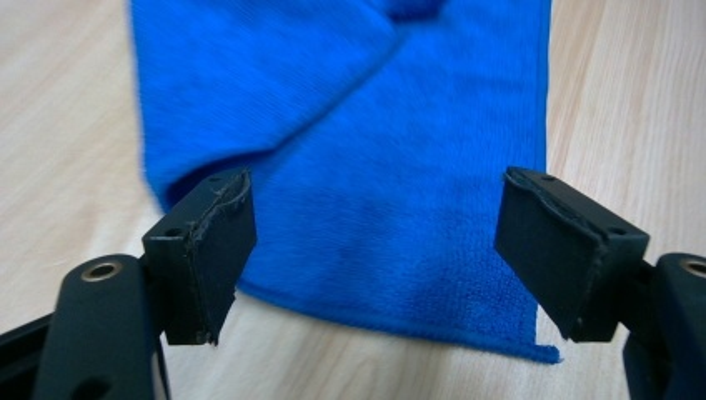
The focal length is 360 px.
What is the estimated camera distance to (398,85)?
0.174m

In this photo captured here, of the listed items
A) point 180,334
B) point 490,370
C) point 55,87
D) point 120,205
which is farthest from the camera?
point 55,87

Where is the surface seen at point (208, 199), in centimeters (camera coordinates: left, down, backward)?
(3.4, 0.0, -8.5)

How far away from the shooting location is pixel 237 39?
19.0 cm

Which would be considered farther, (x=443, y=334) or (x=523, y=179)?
(x=443, y=334)

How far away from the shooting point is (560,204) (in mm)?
80

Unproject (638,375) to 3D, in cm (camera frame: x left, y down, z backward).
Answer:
(-5.4, 3.3, -6.8)

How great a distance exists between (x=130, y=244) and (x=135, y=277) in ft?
0.285

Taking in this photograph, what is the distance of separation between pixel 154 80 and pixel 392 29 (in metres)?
0.125

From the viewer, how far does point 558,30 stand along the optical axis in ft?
0.629

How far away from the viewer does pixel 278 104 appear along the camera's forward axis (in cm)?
17.0

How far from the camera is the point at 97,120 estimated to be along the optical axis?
0.552ft

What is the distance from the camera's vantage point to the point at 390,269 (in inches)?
5.25

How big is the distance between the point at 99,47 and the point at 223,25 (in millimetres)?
67

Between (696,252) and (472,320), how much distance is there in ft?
0.300

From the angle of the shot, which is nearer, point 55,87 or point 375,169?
point 375,169

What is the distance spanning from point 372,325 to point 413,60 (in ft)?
0.424

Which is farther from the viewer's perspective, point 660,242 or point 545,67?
point 545,67

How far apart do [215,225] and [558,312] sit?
0.080 metres

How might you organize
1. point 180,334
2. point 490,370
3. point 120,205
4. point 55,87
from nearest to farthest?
point 180,334, point 490,370, point 120,205, point 55,87

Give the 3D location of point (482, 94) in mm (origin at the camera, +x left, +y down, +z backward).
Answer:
(-62, -50, -170)

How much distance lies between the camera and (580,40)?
188mm

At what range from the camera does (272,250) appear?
0.451 feet
